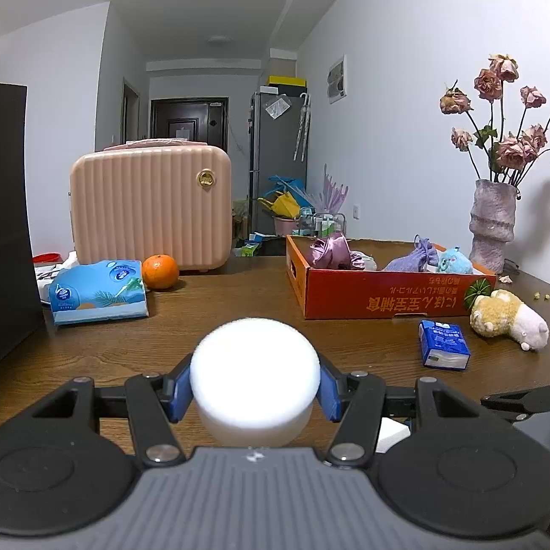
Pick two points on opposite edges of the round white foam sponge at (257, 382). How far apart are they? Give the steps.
True size ≈ 5.1 cm
Edge pixels: (190, 382), (320, 382)
Apparent size = 320 - 190 = 130 px
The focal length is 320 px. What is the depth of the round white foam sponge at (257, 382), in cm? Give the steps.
Distance = focal length * true size / apparent size = 320 * 5.1 / 130 = 12.6 cm
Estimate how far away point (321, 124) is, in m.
2.562
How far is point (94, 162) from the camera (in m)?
0.482
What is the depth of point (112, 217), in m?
0.522
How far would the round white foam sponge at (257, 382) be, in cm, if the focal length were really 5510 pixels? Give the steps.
Distance = focal length * true size / apparent size = 5510 * 5.1 / 130 = 216.2 cm
